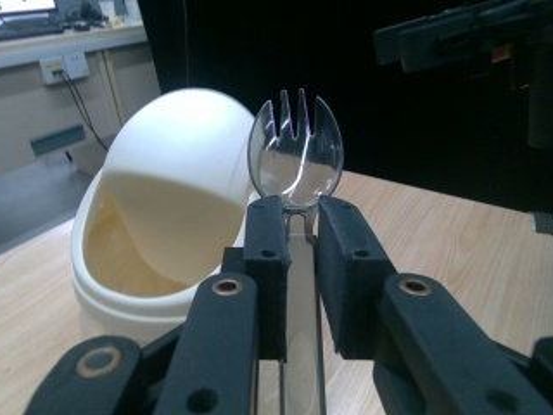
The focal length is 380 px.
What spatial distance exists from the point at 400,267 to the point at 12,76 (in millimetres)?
1433

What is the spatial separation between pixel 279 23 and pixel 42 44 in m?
0.88

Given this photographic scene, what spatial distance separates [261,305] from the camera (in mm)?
80

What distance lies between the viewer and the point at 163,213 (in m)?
0.21

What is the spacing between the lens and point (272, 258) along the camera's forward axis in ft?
0.26

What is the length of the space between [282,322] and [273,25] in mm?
1130

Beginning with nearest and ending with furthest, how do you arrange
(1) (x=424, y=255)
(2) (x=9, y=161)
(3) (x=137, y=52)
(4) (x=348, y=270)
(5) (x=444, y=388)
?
1. (5) (x=444, y=388)
2. (4) (x=348, y=270)
3. (1) (x=424, y=255)
4. (2) (x=9, y=161)
5. (3) (x=137, y=52)

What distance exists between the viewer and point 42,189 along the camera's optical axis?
1.88m

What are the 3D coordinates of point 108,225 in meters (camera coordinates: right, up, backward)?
(-0.104, -0.011, -0.227)

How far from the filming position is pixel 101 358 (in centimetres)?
5.6

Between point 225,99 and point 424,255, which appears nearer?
point 225,99

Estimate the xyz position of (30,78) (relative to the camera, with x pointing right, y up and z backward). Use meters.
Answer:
(-0.877, 0.458, -1.290)

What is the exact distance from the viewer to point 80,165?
2.05m

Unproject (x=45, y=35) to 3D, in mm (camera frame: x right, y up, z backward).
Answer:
(-875, 652, -1377)

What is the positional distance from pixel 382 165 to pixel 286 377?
103.0cm

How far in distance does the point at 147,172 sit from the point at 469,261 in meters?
0.36

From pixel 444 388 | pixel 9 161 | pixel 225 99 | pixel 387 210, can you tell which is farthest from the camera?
pixel 9 161

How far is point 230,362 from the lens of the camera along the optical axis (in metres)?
0.05

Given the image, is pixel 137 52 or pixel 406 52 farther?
pixel 137 52

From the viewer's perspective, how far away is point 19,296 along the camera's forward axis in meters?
0.39

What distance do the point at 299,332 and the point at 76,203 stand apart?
191.6 cm

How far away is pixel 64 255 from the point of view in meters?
0.45

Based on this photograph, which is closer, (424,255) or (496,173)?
(424,255)
